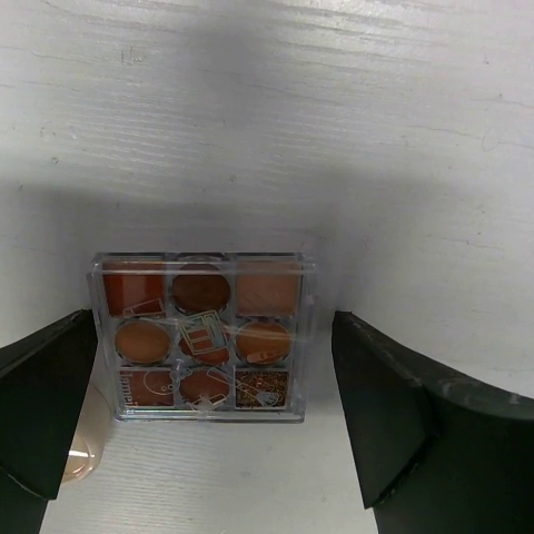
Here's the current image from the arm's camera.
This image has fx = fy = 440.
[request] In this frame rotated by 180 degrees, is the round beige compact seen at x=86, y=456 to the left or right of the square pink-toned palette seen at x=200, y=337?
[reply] right
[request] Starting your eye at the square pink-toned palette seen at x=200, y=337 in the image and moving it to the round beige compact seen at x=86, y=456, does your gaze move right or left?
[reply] left
